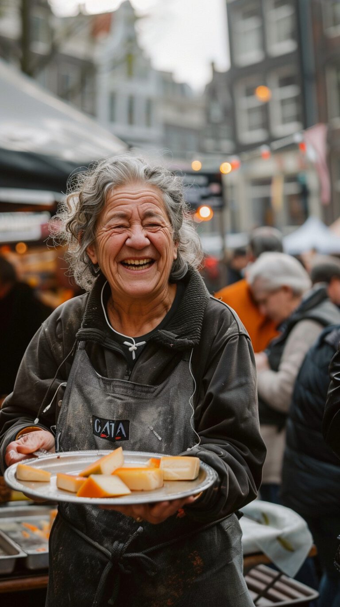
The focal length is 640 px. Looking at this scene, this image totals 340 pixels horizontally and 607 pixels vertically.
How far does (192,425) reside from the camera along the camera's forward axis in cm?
174

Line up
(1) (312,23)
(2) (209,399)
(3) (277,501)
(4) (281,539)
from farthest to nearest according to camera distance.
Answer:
(1) (312,23) > (3) (277,501) > (4) (281,539) > (2) (209,399)

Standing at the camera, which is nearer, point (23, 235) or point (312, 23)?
point (23, 235)

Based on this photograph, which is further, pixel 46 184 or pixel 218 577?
pixel 46 184

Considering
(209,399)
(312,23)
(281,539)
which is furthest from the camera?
(312,23)

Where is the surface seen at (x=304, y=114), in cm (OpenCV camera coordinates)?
(511, -720, 2439)

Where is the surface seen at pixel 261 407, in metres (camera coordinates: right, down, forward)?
(0.58, 0.66, 4.07)

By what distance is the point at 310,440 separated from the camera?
306 centimetres

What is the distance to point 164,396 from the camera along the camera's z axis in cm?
177

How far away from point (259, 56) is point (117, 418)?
87.8ft

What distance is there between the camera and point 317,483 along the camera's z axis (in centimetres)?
302

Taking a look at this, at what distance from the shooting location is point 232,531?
1.82 m

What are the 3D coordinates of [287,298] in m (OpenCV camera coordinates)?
(0.79, -0.03, 4.29)

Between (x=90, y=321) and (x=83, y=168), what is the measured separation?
252 cm

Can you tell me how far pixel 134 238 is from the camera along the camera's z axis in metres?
1.83

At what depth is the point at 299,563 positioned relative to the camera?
2.88m

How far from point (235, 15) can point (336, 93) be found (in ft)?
21.9

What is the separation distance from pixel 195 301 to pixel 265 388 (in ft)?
7.03

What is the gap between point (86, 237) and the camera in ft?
6.54

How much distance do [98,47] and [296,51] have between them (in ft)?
27.3

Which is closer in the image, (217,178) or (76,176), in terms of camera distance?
(76,176)

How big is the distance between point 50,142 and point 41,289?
365cm

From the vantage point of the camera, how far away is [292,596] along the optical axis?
2.87 m
